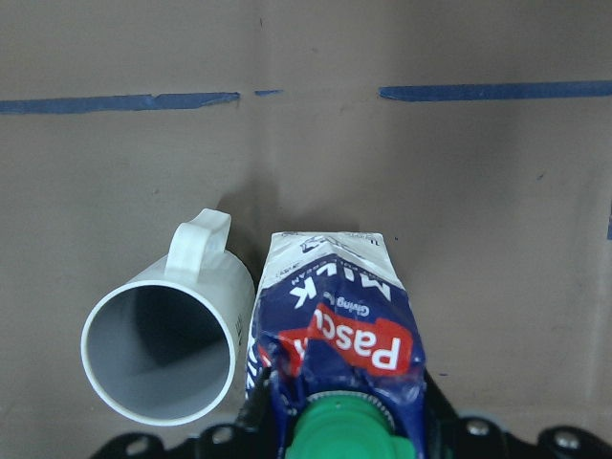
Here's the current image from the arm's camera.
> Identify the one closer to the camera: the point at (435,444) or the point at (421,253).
point at (435,444)
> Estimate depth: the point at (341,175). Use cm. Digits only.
30.8
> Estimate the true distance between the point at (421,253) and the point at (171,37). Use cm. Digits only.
22.4
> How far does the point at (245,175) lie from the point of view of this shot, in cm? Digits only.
31.0
